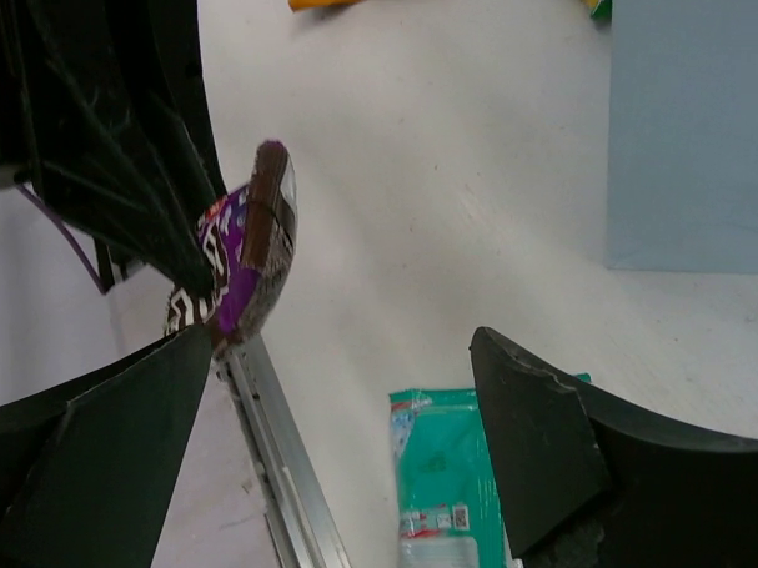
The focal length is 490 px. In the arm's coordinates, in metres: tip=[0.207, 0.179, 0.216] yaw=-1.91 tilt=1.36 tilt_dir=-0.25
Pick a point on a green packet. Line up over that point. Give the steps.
Green packet: at (451, 518)
Going straight down, the gripper lands at: (466, 427)
Gap right in the picture ~ -0.012 m
Gap up in the picture ~ -0.050 m
Picture right, in the arm's axes = (cos(yaw), sin(yaw)) = (cos(-1.91), sin(-1.91)) = (-0.333, -0.943)
Picture up, in the arm's axes = (-sin(yaw), cos(yaw)) = (0.943, -0.333)
Move = gap right * picture right + gap up * picture up = -0.012 * (-0.333, -0.943) + (-0.050) * (0.943, -0.333) = (-0.043, 0.028) m
Target = tip + move = (0.207, 0.179) + (-0.043, 0.028) = (0.164, 0.207) m
Length of the move = sqrt((-0.043)**2 + 0.028**2) = 0.051 m
Lined up already (within 0.02 m)? 0.051 >= 0.02, so no
